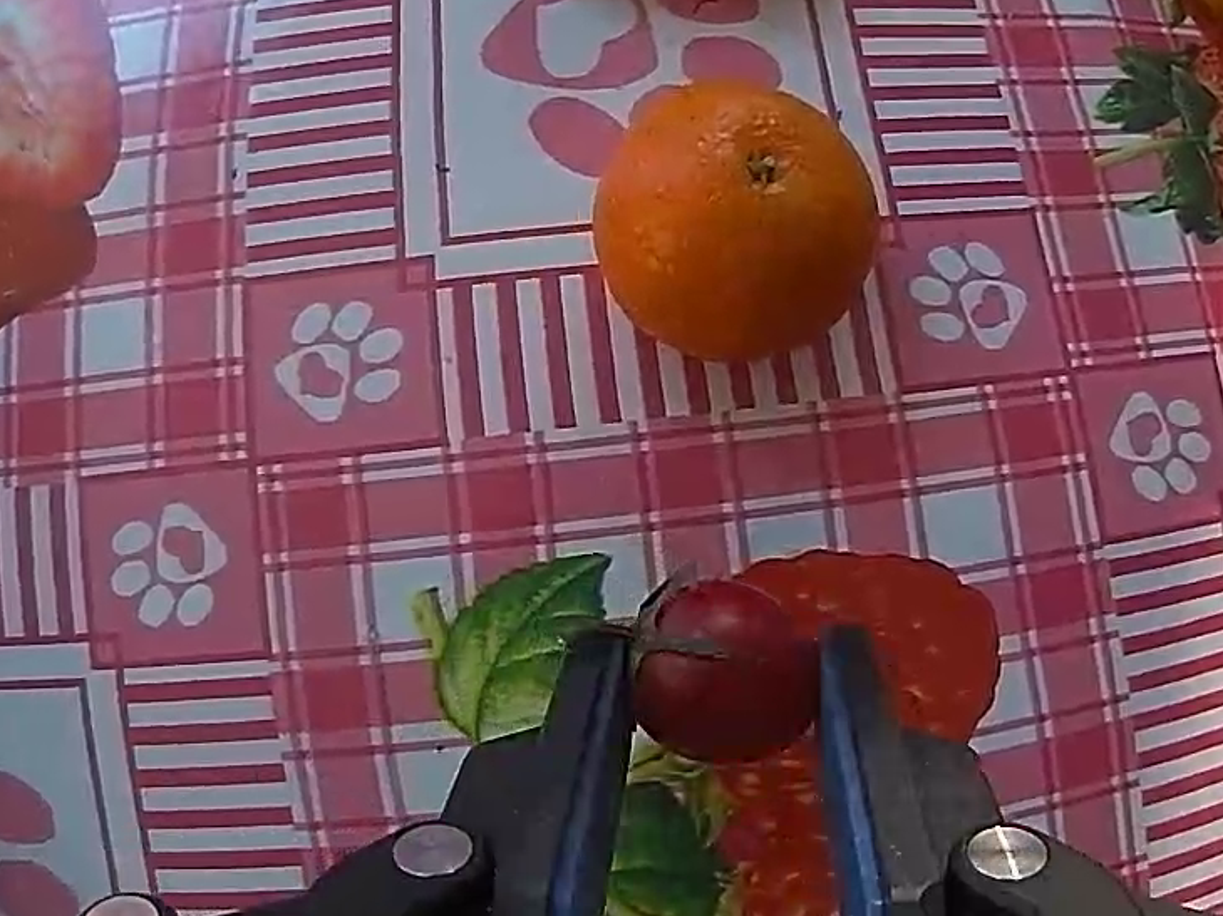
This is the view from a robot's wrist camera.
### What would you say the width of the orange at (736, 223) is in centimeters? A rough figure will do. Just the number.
4

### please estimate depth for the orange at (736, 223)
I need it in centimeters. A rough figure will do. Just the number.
13

